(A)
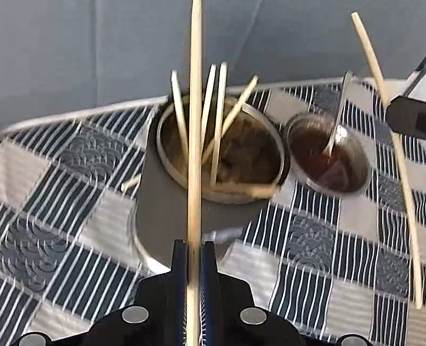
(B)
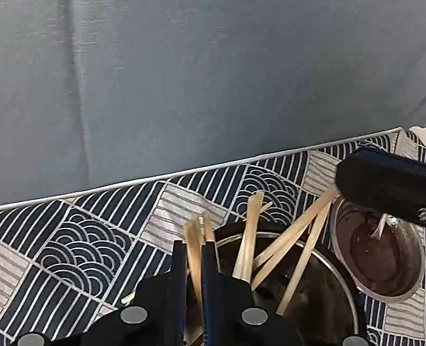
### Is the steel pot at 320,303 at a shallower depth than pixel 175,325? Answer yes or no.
no

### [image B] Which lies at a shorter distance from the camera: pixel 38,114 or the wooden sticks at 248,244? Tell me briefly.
The wooden sticks at 248,244, I think.

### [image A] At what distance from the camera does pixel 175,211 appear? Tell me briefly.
Approximately 23.3cm.

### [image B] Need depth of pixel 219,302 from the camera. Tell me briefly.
Looks like 8.7cm.

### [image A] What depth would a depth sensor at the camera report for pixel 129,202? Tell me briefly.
Close to 36.6cm.

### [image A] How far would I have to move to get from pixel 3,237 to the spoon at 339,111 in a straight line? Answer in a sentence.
My estimate is 49.4cm.

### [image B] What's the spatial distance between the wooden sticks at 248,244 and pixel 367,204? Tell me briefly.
6.4cm or so.

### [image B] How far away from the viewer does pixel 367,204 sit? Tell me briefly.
Approximately 11.1cm.

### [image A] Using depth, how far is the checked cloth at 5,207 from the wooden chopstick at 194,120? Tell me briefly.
Around 28.4cm, point to point.

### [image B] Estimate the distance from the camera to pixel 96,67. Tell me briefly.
Roughly 20.4cm.

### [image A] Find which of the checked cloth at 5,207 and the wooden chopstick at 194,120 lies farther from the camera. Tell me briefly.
Looks like the checked cloth.

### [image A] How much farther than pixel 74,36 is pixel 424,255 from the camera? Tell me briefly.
14.8cm, approximately.

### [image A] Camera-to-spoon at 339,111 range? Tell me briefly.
About 48.8cm.

